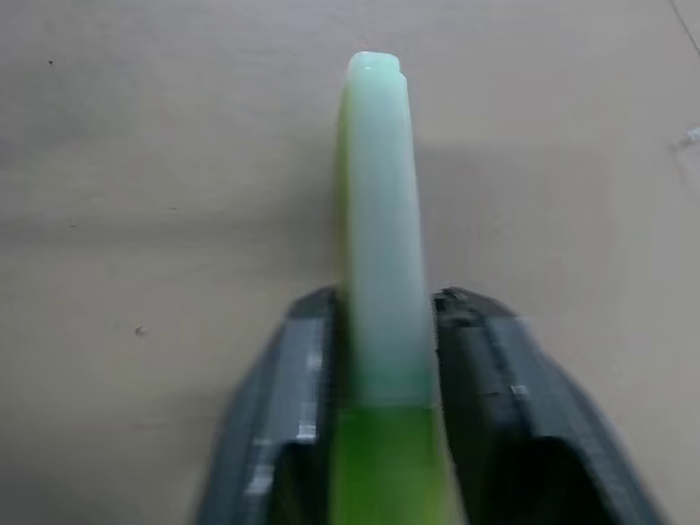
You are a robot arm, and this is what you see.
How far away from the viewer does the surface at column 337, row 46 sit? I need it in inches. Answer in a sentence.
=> From the viewpoint of this photo, the surface at column 337, row 46 is 5.0 inches away.
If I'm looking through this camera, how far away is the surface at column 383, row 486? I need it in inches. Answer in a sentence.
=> The scene depth at the surface at column 383, row 486 is 3.1 inches.
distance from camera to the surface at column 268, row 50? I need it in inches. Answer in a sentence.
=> The depth of the surface at column 268, row 50 is 4.9 inches.
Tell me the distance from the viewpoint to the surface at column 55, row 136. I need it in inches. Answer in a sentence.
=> The surface at column 55, row 136 appears at a camera distance of 4.2 inches.
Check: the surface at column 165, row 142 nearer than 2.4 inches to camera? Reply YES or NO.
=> NO
